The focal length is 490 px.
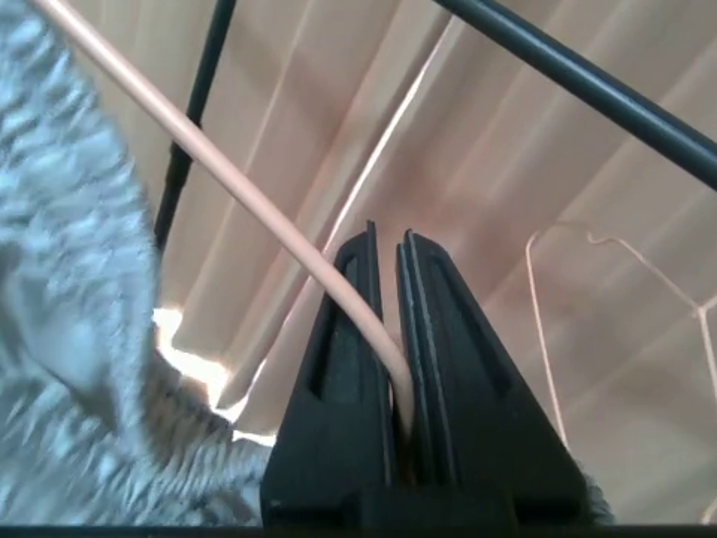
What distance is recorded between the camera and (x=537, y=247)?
0.663m

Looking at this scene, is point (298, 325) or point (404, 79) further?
point (298, 325)

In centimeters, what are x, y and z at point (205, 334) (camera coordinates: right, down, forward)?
(-34.7, 14.7, 109.8)

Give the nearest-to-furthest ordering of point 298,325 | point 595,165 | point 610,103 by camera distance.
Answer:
point 610,103 → point 595,165 → point 298,325

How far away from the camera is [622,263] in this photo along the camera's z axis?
24.60 inches

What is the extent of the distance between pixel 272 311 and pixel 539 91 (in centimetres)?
61.5

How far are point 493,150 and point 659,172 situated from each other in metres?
0.192

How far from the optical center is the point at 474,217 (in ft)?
2.234

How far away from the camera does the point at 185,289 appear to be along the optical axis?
116.8 centimetres

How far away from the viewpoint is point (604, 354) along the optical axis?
67.0cm

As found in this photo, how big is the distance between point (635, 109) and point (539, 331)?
446mm

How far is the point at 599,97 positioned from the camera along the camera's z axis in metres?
0.308

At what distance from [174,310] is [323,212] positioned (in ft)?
1.996

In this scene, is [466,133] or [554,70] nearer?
[554,70]

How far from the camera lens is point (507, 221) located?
66.3cm

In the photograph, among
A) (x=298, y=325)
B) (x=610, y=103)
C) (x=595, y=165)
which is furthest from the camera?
(x=298, y=325)

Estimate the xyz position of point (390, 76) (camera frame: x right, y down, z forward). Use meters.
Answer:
(0.044, -0.261, 0.659)

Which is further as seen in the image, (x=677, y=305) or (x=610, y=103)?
(x=677, y=305)

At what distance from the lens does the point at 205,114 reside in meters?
0.874

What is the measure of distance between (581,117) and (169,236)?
0.862 m

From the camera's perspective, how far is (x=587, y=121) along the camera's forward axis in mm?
569

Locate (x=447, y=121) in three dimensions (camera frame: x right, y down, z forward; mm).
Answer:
(118, -195, 642)

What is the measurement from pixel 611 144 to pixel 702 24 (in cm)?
14.0
